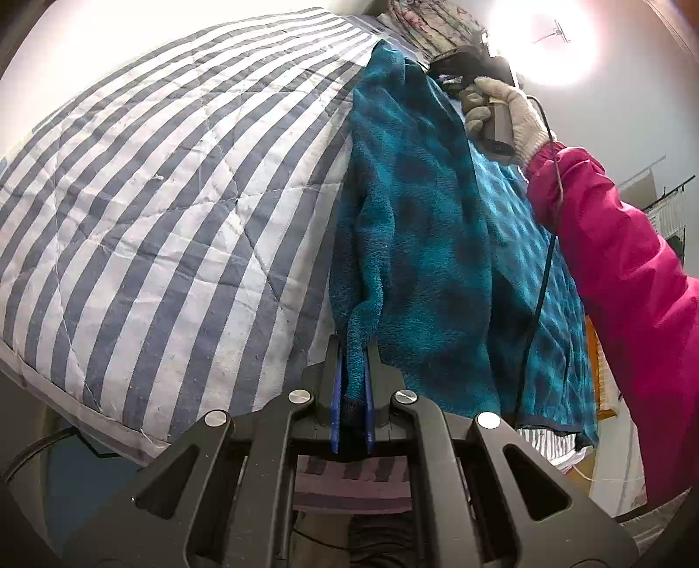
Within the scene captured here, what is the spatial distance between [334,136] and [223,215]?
128 millimetres

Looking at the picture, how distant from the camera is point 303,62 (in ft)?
0.779

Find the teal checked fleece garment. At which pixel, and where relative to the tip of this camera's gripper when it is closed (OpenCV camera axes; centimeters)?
(420, 245), offset (4.4, -5.5, 3.3)

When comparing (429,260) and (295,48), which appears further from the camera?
(295,48)

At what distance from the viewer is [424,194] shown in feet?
0.567

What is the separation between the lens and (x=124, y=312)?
0.298 feet

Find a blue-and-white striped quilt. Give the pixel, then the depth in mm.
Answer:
[175, 210], 121 mm

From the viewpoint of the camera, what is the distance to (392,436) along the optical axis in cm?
6.4

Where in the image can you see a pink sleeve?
(620, 271)

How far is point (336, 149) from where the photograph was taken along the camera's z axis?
206 mm

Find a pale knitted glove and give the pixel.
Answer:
(528,126)

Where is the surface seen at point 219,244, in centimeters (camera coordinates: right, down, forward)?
(-6.9, -1.8, 13.1)

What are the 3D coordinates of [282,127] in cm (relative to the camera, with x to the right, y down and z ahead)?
(-5.3, -11.8, 18.4)

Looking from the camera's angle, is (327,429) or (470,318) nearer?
(327,429)

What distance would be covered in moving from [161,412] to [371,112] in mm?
246

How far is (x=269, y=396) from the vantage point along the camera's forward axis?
11.5cm

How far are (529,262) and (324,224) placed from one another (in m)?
0.311

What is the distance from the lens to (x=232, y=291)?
0.414 feet

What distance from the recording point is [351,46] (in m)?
0.343

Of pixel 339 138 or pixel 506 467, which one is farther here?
pixel 339 138

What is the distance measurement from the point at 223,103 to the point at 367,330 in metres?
0.196
